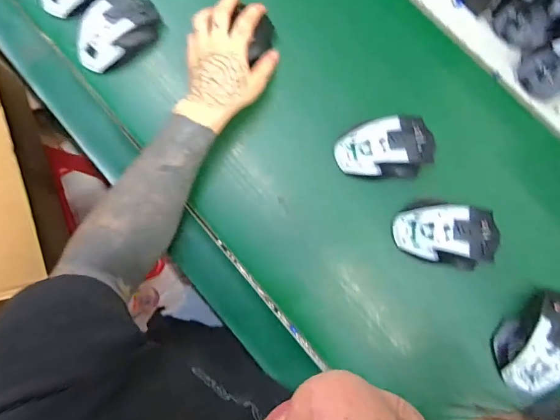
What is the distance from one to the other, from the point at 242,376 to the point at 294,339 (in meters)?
0.133

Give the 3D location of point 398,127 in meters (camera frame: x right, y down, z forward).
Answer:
(0.138, -0.096, 0.441)

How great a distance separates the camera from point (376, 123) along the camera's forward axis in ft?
1.470

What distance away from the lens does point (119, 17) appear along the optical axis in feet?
1.566

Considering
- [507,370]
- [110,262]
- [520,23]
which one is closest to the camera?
[110,262]

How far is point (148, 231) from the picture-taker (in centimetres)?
40.3

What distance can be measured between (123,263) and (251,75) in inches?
9.81

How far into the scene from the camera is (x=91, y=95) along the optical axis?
19.07 inches

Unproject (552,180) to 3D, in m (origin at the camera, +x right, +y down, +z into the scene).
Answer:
(0.349, -0.037, 0.484)

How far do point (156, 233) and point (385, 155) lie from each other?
0.270 m

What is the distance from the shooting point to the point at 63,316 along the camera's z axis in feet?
0.981

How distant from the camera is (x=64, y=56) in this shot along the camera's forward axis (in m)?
0.490

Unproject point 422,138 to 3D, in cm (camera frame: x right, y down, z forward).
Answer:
(17.0, -8.6, 45.4)

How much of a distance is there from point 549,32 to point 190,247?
20.23 inches

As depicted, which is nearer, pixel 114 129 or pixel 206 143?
pixel 206 143

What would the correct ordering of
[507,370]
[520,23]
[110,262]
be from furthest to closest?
1. [520,23]
2. [507,370]
3. [110,262]

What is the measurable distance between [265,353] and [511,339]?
0.269m

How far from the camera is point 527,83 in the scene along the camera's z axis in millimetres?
473

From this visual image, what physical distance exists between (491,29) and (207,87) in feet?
1.224

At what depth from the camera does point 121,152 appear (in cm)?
47.9

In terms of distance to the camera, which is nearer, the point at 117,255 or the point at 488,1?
the point at 117,255

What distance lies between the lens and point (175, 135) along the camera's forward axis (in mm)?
417

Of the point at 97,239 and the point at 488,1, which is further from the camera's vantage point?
the point at 488,1
